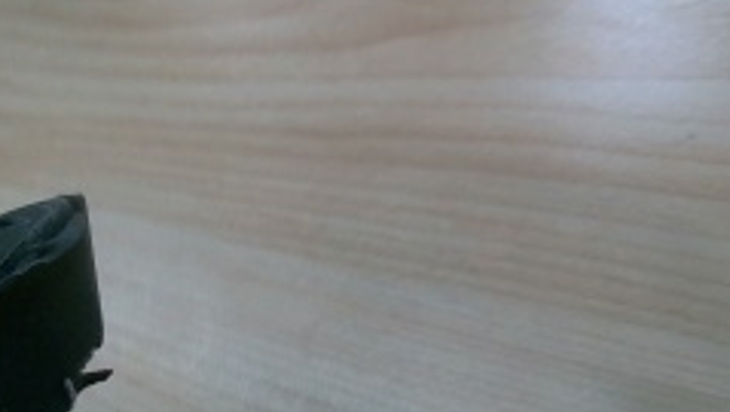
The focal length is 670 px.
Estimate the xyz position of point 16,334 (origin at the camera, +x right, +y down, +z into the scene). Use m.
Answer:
(-0.036, 0.013, 0.070)

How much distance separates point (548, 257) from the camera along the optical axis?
0.13m

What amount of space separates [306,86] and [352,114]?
1.6 cm

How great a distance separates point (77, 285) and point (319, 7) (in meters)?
0.13

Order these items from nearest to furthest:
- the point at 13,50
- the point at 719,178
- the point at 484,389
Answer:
the point at 484,389
the point at 719,178
the point at 13,50

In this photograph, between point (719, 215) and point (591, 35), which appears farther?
point (591, 35)

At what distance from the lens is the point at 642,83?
15.6 cm

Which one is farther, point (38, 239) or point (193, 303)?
point (193, 303)

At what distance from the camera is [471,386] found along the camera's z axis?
0.382ft

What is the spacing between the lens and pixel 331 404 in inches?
4.60

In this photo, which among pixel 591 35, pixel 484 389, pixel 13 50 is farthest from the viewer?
pixel 13 50

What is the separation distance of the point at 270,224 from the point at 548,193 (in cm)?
5.9

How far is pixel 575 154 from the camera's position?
5.71 inches

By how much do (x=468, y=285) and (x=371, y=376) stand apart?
0.085ft

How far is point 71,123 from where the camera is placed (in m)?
0.17

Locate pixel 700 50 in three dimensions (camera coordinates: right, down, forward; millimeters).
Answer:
(83, -38, 161)

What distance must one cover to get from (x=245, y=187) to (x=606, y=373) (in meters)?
0.08

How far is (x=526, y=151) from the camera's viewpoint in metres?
0.15

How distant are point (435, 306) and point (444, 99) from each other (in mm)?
56

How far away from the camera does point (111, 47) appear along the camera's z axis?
18.6cm

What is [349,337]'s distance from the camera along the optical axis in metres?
0.12

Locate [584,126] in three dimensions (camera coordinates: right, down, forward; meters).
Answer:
(0.050, -0.018, 0.150)

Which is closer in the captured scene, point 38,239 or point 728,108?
point 38,239
